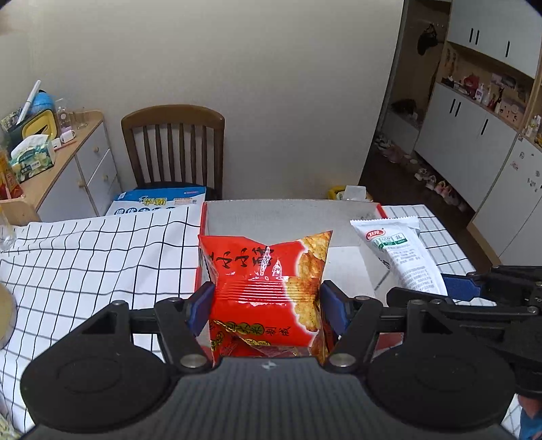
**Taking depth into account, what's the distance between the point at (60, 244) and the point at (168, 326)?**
approximately 49 cm

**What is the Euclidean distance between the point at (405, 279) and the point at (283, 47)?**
approximately 99 cm

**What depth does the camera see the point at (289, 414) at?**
approximately 4 cm

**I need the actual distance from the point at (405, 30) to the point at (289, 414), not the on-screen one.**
approximately 323 cm

